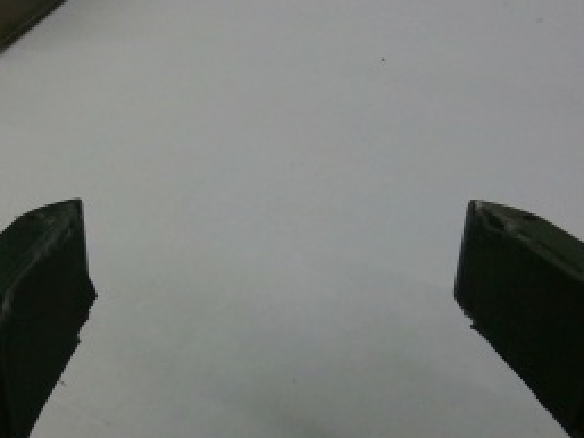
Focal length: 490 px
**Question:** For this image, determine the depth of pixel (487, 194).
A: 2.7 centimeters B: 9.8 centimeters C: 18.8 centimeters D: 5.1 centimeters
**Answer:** C: 18.8 centimeters

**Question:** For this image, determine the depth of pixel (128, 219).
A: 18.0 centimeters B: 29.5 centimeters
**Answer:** A: 18.0 centimeters

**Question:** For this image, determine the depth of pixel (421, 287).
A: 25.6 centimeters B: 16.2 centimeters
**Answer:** B: 16.2 centimeters

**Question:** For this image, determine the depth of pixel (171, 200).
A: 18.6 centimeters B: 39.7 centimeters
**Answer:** A: 18.6 centimeters

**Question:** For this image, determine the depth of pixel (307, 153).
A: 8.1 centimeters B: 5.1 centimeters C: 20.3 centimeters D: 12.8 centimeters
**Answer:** C: 20.3 centimeters

